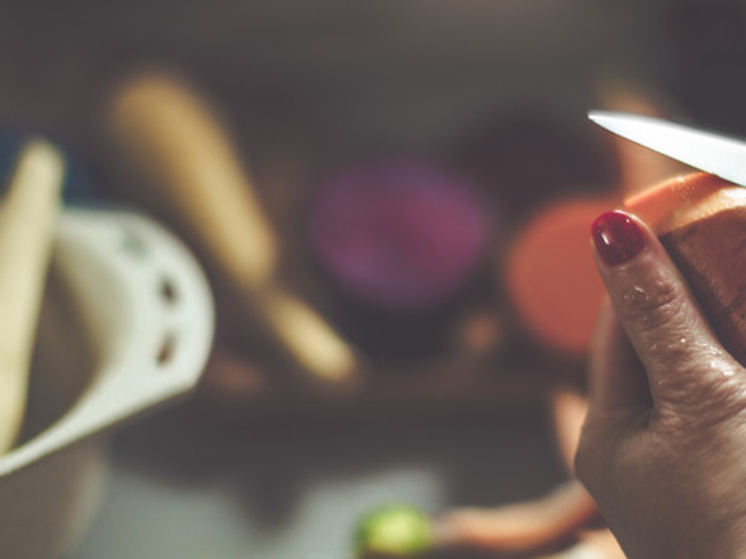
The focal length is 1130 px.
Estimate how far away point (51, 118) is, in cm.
57.5
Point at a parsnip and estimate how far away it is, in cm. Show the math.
Pixel: (220, 217)
Opposite edges: (129, 80), (337, 390)
Span in pixels = √((337 − 129)² + (390 − 80)²) = 373 px
True span ≈ 17.8 cm
Distance = focal length × true span / span in pixels = 1130 × 17.8 / 373 = 53.9 cm
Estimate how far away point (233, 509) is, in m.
0.453
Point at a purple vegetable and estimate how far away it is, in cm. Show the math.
Pixel: (399, 235)
Opposite edges: (313, 225), (487, 243)
Span in pixels = √((487 − 313)² + (243 − 225)²) = 175 px
True span ≈ 8.4 cm
Distance = focal length × true span / span in pixels = 1130 × 8.4 / 175 = 54.2 cm
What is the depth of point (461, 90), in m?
0.681
